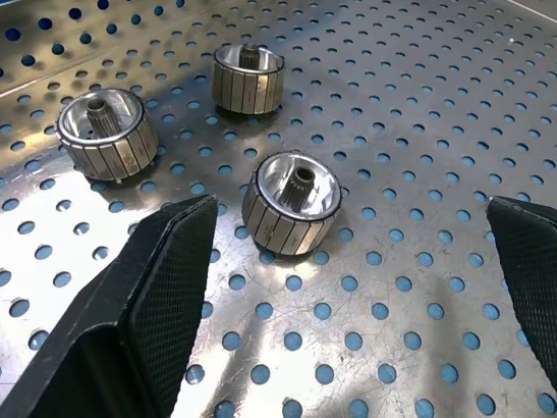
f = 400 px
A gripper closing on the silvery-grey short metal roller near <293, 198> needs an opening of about 3.3 cm.
